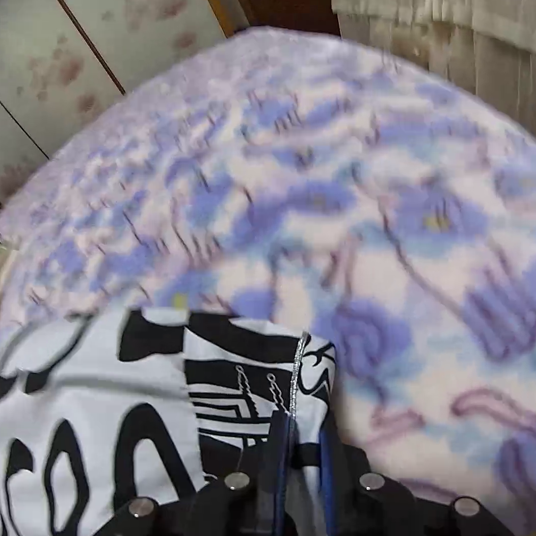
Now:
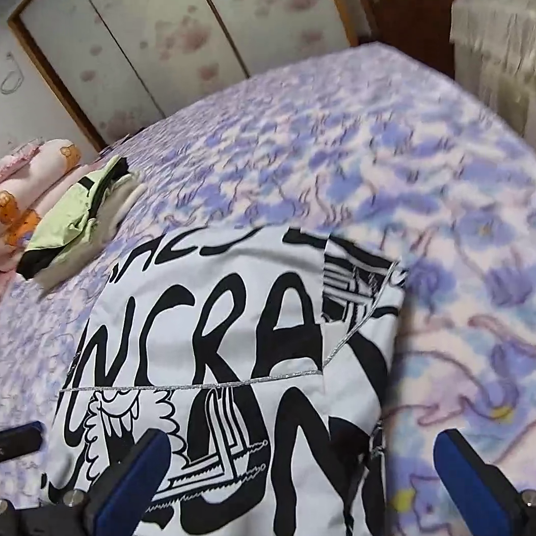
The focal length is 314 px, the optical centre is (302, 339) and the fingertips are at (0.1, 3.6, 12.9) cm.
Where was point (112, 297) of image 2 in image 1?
out of view
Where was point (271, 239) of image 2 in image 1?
[102, 353]
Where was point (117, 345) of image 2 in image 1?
out of view
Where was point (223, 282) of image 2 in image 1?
[56, 437]
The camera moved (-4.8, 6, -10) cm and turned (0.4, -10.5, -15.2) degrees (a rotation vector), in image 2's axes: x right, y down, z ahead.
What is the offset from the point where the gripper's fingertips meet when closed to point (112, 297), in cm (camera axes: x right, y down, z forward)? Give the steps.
Match in image 1: out of view, so can't triangulate
Depth ≈ 27.6 cm
Right of the camera ≈ -19.4 cm
Down from the camera ≈ -4.4 cm
Offset = (right, down, depth) - fingertips = (-19.4, -4.4, 27.6) - (0.1, 3.6, 12.9) = (-19.5, -8.0, 14.7) cm
Between the fingers? no
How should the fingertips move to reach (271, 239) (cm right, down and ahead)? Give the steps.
Match in image 1: (102, 353)
Lens distortion: too large to triangulate
Depth ≈ 24.0 cm
Right of the camera ≈ -2.4 cm
Down from the camera ≈ -8.0 cm
Offset = (right, down, depth) - fingertips = (-2.4, -8.0, 24.0) - (0.1, 3.6, 12.9) = (-2.5, -11.6, 11.1) cm
Between the fingers? no
